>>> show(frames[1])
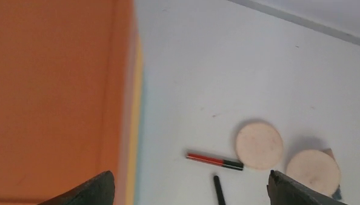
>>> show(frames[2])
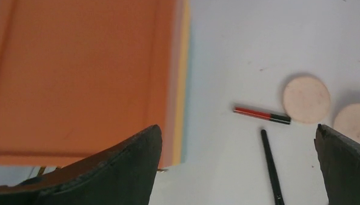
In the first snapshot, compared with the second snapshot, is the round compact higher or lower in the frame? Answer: lower
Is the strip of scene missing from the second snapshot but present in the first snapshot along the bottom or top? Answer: top
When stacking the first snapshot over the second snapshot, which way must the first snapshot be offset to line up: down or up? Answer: up
